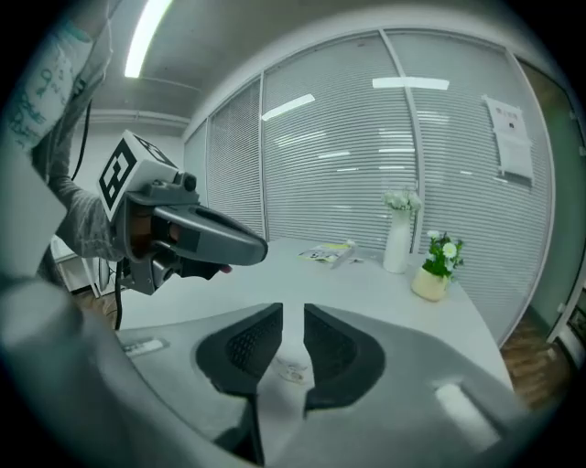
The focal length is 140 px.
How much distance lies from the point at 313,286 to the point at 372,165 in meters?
0.74

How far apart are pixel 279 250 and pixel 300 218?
35.0 centimetres

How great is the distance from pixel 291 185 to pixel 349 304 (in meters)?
0.90

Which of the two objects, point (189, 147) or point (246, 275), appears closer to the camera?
point (246, 275)

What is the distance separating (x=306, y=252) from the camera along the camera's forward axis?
69.0 centimetres

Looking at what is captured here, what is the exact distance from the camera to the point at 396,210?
427mm

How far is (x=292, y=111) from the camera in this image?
86.5cm

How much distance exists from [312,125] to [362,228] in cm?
78.3

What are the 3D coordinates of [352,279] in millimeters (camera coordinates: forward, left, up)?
(447, -201, -155)

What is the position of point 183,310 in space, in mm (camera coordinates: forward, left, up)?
(287, 301, -205)

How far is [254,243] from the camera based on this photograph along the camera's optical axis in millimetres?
117

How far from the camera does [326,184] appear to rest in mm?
868

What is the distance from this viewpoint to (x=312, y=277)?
1.565 ft

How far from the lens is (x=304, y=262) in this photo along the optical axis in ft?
1.98

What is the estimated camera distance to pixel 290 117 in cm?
88.4

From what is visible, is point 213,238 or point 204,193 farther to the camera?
point 204,193

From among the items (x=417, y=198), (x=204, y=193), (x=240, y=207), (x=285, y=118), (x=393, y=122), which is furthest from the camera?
(x=204, y=193)

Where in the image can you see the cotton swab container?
(290, 370)
